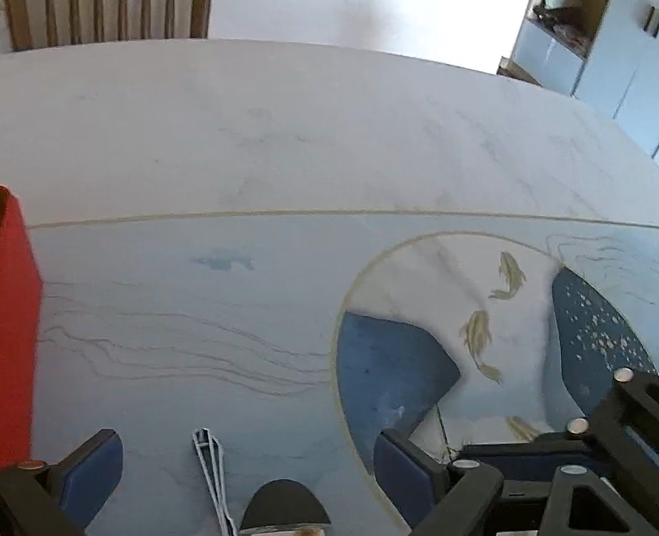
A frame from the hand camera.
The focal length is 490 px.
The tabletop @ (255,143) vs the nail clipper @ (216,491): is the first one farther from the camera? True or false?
true
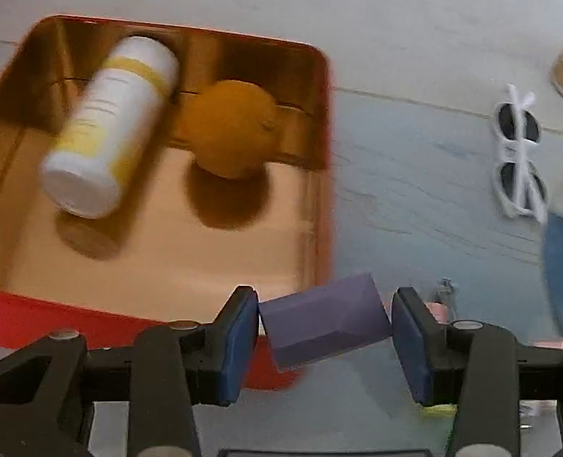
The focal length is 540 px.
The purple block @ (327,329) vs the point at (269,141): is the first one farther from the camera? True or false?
false
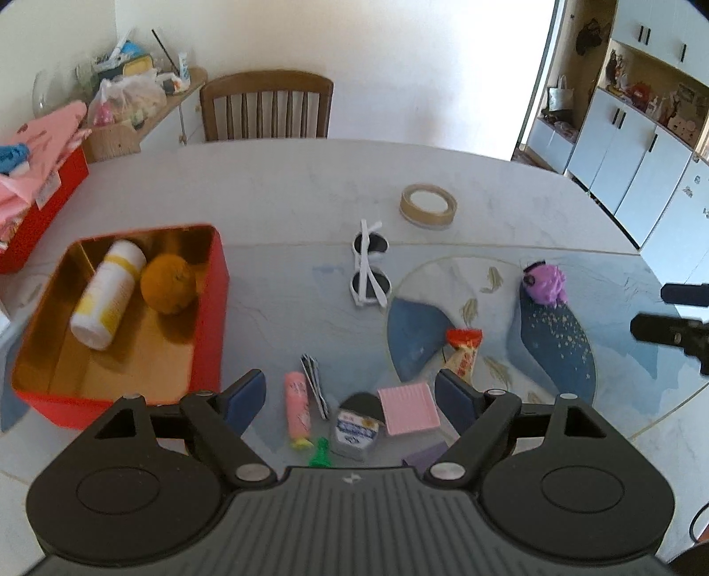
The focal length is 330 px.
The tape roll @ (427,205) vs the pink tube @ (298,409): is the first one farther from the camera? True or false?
true
